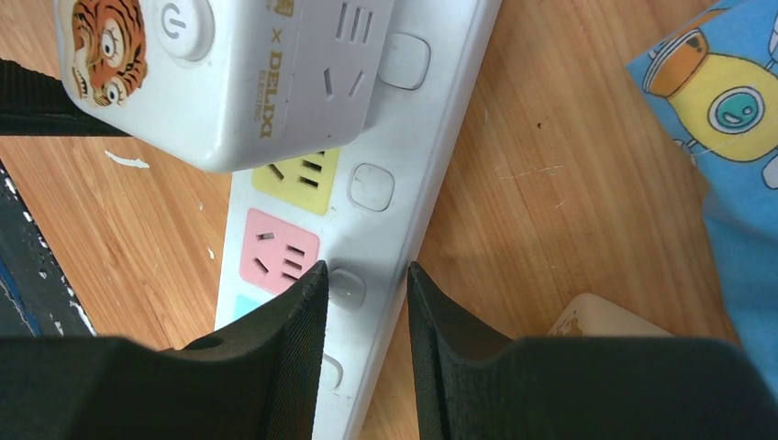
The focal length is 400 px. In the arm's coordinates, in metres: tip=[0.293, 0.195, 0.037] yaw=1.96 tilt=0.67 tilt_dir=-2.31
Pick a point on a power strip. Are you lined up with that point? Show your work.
Power strip: pixel (336, 205)
Going straight down, the gripper lands at: (369, 269)
Offset right in the picture ≈ -0.010 m
Offset up in the picture ≈ 0.025 m
Picture right, in the arm's axes = (cos(yaw), sin(yaw)) = (cos(1.96), sin(1.96)) = (-0.379, 0.925)
Picture up, in the arm's axes = (-sin(yaw), cos(yaw)) = (-0.925, -0.379)
Move = offset right × picture right + offset up × picture up = -0.010 × (-0.379, 0.925) + 0.025 × (-0.925, -0.379) = (-0.019, -0.019) m
Goal = tip + move = (0.293, 0.195) + (-0.019, -0.019) = (0.274, 0.176) m
Length of the move = √((-0.019)² + (-0.019)²) = 0.027 m
Lined up (within 0.02 m)? 0.027 ≥ 0.02, so no
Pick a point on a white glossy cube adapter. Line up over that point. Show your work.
White glossy cube adapter: pixel (233, 80)
Going straight down, the gripper lands at: (369, 269)
Offset right in the picture ≈ -0.001 m
Offset up in the picture ≈ 0.064 m
Picture right, in the arm's axes = (cos(yaw), sin(yaw)) = (cos(1.96), sin(1.96)) = (-0.379, 0.925)
Picture up, in the arm's axes = (-sin(yaw), cos(yaw)) = (-0.925, -0.379)
Move = offset right × picture right + offset up × picture up = -0.001 × (-0.379, 0.925) + 0.064 × (-0.925, -0.379) = (-0.059, -0.025) m
Goal = tip + move = (0.293, 0.195) + (-0.059, -0.025) = (0.234, 0.170) m
Length of the move = √((-0.059)² + (-0.025)²) = 0.064 m
Already lined up (within 0.02 m)? 0.064 ≥ 0.02, so no
